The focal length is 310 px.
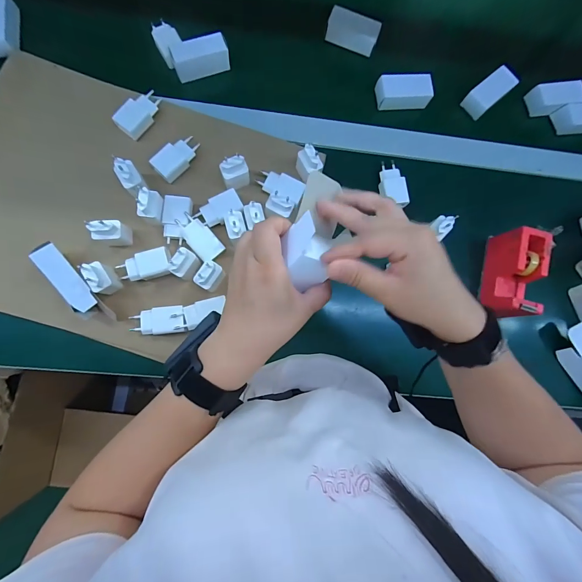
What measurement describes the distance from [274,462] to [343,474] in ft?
0.143

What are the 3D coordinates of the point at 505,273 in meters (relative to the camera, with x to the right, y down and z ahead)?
(0.336, -0.027, 0.492)

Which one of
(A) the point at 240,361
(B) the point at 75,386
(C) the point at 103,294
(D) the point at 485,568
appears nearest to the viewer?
(D) the point at 485,568

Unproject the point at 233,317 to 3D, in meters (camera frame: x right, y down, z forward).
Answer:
(-0.047, 0.022, 0.260)

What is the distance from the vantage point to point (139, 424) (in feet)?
0.882

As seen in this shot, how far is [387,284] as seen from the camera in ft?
0.763

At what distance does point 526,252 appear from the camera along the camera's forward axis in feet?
1.522

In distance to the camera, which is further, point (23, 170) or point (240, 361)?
point (23, 170)

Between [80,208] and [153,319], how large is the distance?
302mm

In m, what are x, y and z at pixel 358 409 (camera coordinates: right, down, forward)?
(0.055, 0.097, 0.258)

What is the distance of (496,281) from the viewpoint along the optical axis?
0.499m

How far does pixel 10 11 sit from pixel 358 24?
0.572 m

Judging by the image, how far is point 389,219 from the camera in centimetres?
25.0

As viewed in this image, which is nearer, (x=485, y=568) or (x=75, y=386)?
(x=485, y=568)

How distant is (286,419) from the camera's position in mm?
244

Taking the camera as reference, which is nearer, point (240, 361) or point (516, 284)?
point (240, 361)

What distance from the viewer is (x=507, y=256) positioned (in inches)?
19.19

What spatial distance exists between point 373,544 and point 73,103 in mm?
723

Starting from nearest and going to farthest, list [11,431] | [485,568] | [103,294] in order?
[485,568]
[103,294]
[11,431]

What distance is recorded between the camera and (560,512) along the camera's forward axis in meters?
0.175

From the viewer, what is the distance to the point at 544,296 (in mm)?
571

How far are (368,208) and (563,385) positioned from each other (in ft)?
1.759

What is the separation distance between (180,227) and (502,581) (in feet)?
1.568
